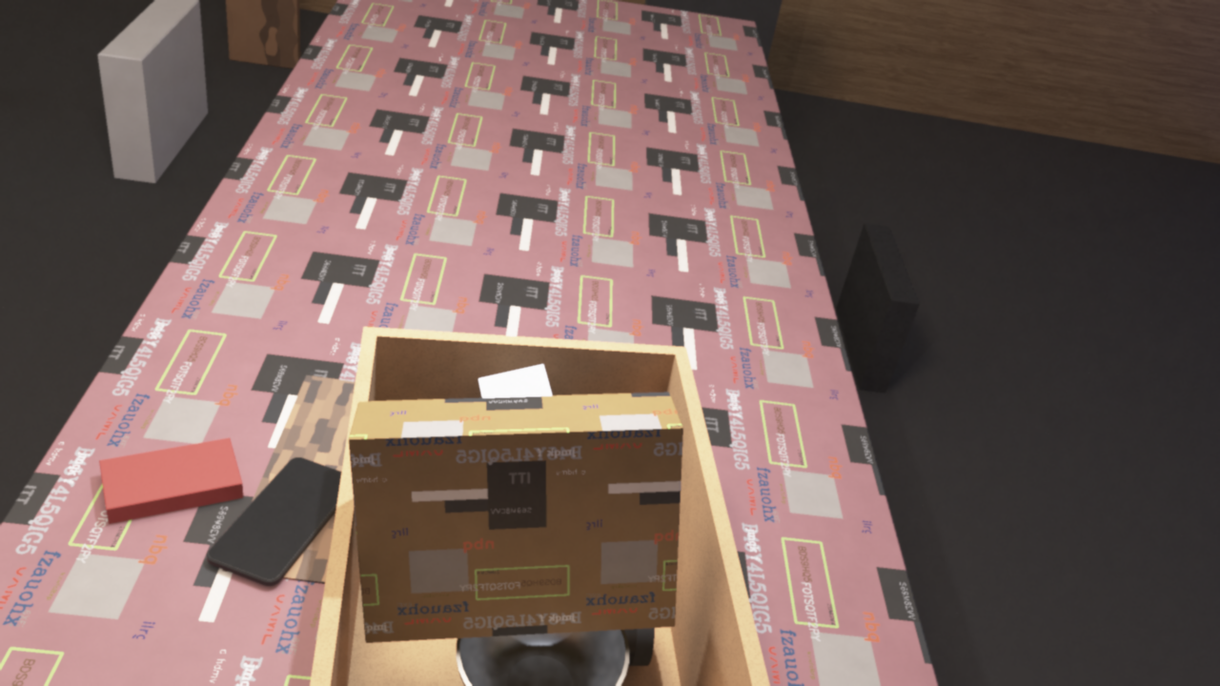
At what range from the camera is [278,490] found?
1025mm

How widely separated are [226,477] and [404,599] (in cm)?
31.7

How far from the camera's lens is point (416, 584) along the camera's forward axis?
0.781m

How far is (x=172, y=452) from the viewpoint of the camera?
3.382ft

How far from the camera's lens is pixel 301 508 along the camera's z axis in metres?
1.010

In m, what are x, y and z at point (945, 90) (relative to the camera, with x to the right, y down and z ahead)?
(1.386, -1.043, 4.479)

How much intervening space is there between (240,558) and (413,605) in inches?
9.67

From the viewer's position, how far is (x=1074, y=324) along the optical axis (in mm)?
3337

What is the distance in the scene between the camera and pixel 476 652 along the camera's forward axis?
0.844 metres

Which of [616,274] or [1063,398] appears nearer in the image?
[616,274]

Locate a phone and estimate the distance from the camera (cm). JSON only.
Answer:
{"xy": [278, 523], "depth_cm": 99.1}

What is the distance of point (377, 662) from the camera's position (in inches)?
35.19

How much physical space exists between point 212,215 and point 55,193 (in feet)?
6.562

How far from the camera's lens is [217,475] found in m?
1.015

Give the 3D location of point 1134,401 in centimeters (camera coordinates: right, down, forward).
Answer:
(147.5, 16.5, 304.4)

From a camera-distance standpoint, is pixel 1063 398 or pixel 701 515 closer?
pixel 701 515

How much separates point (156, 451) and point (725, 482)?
1.856ft
